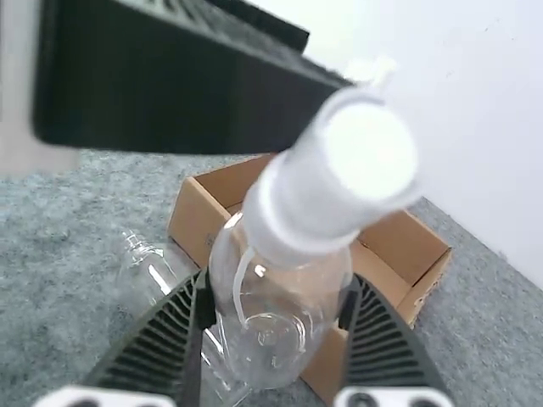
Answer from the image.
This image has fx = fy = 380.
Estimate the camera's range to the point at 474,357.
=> 303 mm
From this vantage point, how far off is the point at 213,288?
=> 121 mm
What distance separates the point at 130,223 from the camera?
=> 268 mm
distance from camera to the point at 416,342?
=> 91 mm
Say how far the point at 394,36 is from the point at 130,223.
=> 370 mm
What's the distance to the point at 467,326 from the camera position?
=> 328 mm
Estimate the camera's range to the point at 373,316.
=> 103 mm
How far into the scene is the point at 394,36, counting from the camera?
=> 454 mm
